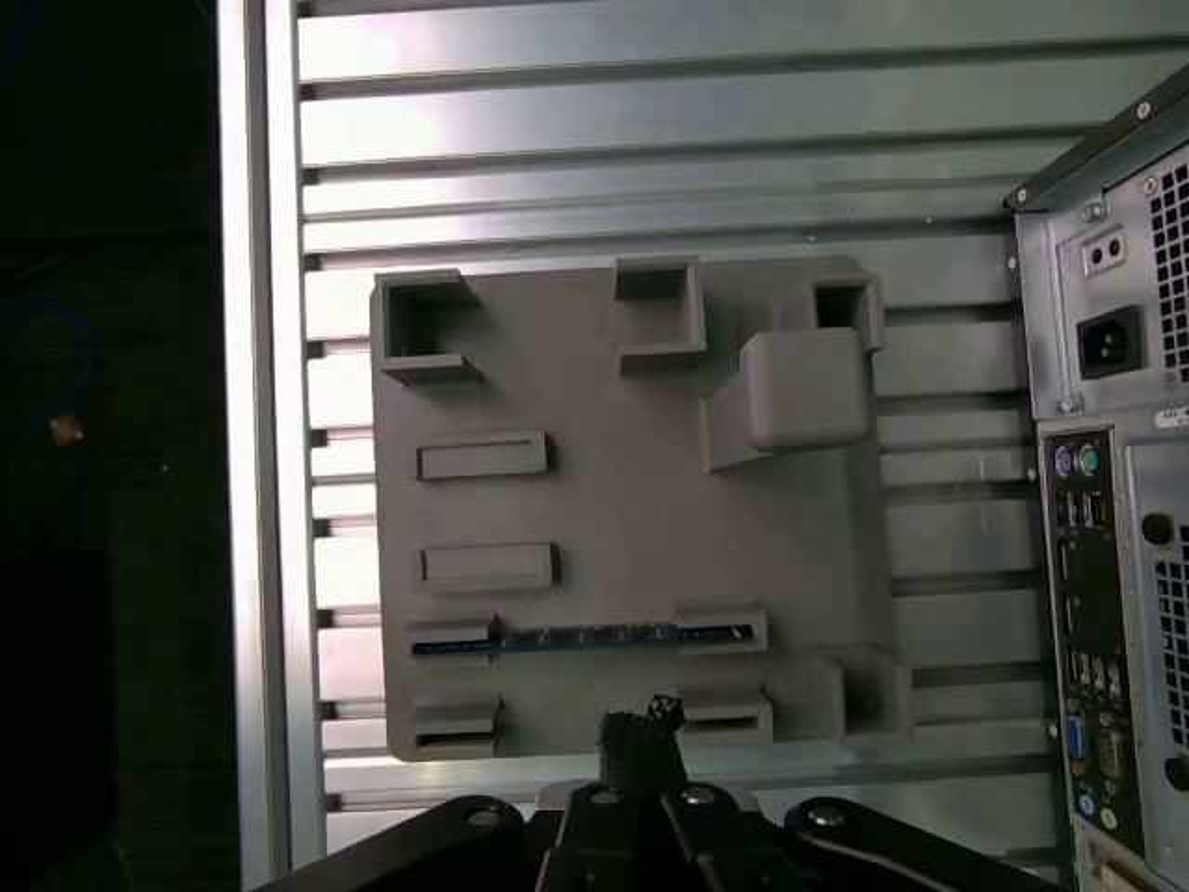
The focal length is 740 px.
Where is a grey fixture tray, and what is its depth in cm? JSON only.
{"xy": [597, 411], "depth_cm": 31.7}
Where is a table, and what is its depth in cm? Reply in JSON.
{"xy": [558, 149], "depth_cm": 33.2}
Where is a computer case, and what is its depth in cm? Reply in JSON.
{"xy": [1113, 372], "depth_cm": 28.1}
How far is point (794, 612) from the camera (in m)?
0.313
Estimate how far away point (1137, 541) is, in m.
0.255
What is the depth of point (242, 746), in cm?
31.9
